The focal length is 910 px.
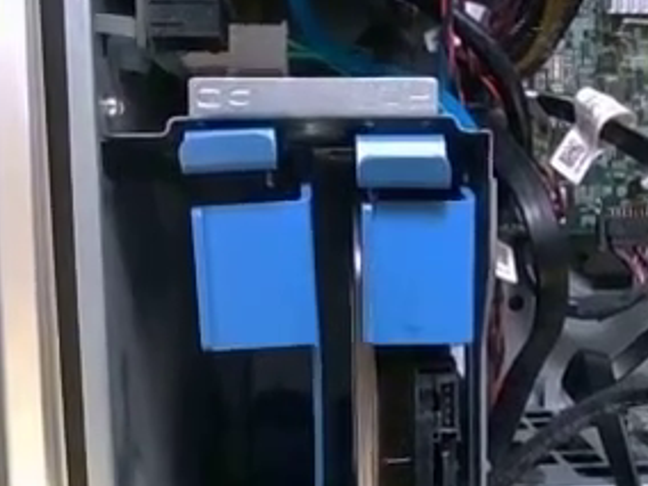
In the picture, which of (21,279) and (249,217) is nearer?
(249,217)

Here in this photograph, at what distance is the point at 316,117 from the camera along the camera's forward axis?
6.40 inches

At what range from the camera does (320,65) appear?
229mm

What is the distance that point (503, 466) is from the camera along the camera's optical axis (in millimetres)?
226

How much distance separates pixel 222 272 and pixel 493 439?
0.09 metres

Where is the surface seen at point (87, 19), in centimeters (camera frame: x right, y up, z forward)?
(-3.7, 3.5, 15.0)

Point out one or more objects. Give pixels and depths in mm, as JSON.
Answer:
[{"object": "disk", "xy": [400, 375], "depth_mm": 171}]

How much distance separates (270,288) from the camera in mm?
164

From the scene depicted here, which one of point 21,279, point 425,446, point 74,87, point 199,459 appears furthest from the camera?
point 21,279

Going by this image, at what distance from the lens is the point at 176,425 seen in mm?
232

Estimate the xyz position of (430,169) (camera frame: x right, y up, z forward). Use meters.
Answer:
(0.019, 0.013, 0.162)

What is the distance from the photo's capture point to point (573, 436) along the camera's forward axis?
0.24 m

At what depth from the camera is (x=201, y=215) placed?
162 millimetres

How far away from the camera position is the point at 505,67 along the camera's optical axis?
0.22 metres

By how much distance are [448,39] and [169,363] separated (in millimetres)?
102

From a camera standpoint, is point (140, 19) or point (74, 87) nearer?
point (74, 87)

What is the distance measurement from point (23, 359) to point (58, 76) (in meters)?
0.19

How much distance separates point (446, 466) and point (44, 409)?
194 millimetres
